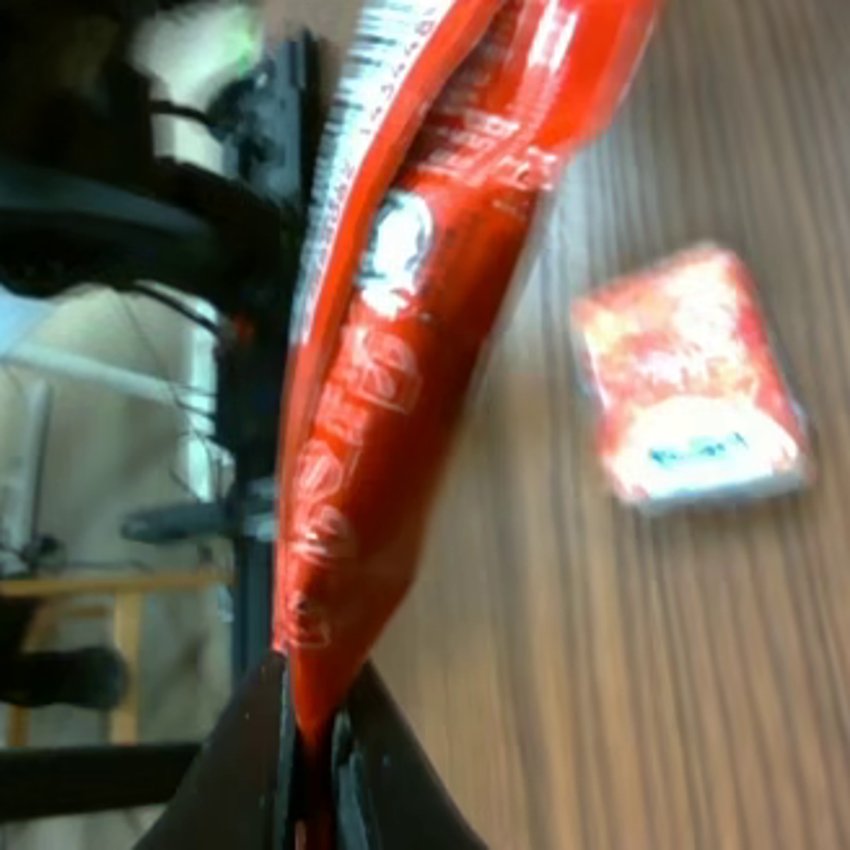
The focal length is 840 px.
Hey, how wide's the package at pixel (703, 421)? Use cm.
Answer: 5.3 cm.
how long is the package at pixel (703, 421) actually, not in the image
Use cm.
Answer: 7.8 cm.
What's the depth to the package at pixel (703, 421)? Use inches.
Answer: 9.8 in.
